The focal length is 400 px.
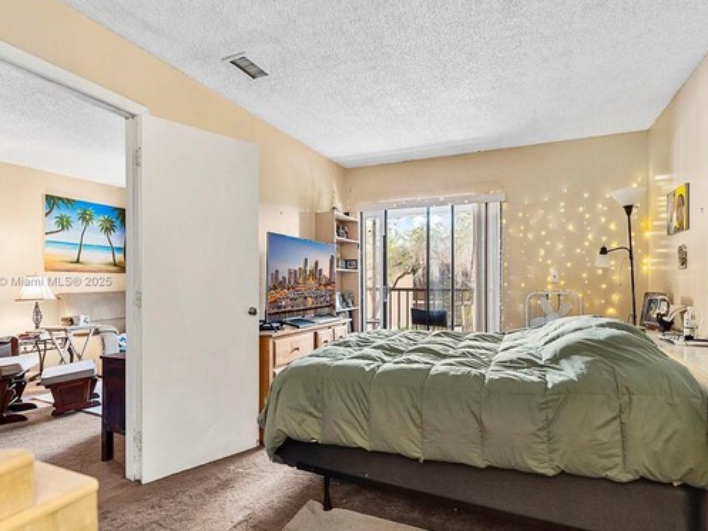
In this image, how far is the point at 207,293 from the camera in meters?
2.76

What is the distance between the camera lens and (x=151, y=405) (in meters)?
2.47

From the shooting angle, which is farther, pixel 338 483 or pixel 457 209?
pixel 457 209

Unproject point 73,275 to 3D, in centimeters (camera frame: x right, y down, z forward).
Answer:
(-351, 14, 531)

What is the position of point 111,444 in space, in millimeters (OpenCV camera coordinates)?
(-1626, 1222, 2779)

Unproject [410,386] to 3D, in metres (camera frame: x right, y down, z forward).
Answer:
(0.27, 0.56, 1.78)

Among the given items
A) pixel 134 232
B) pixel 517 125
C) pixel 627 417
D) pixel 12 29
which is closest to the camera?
pixel 627 417

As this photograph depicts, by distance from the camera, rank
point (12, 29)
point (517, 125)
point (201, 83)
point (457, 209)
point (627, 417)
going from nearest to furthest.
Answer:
point (627, 417)
point (12, 29)
point (201, 83)
point (517, 125)
point (457, 209)

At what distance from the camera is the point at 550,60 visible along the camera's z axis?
251cm

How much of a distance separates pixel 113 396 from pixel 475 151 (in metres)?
3.92

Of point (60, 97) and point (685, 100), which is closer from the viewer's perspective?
point (685, 100)

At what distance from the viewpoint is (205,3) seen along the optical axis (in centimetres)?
215

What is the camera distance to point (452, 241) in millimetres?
4643

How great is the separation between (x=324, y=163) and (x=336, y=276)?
52.1 inches

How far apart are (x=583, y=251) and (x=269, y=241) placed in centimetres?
302

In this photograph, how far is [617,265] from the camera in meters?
3.63

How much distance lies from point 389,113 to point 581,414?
2.75m

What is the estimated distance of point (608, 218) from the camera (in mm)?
3691

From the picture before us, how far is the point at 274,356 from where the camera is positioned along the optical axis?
3161 mm

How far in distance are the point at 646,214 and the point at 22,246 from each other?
669 centimetres

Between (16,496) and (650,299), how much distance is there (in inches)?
148

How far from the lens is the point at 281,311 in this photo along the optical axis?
12.1 ft
